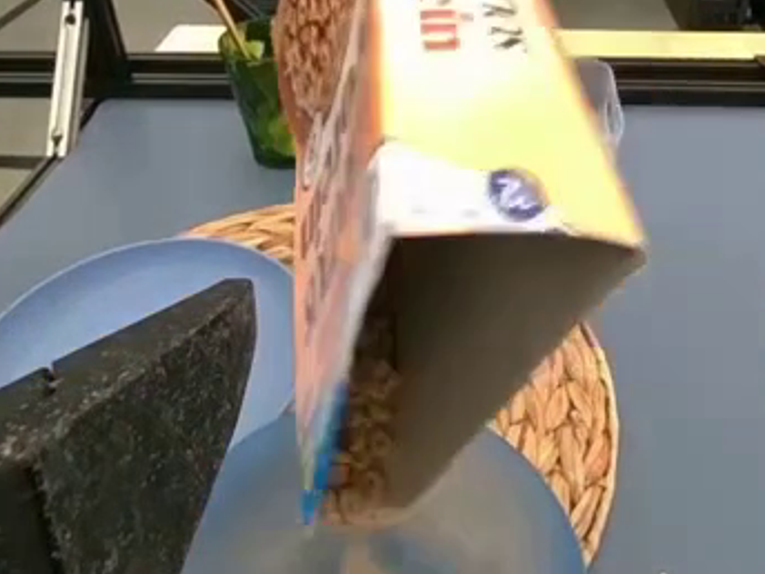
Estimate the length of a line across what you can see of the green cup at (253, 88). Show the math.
Physical span ≈ 12.6 cm
Edges: (242, 24), (268, 166)
Span in pixels = √((268 − 242)² + (166 − 24)²) = 144 px
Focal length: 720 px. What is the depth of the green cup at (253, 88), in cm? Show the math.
Distance = focal length × physical span / span in pixels = 720 × 12.6 / 144 = 63.0 cm
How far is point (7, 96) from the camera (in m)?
0.760
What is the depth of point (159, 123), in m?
0.703
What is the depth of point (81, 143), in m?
0.674
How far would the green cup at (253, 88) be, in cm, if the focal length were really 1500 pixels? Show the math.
Distance = focal length × physical span / span in pixels = 1500 × 12.6 / 144 = 131.2 cm
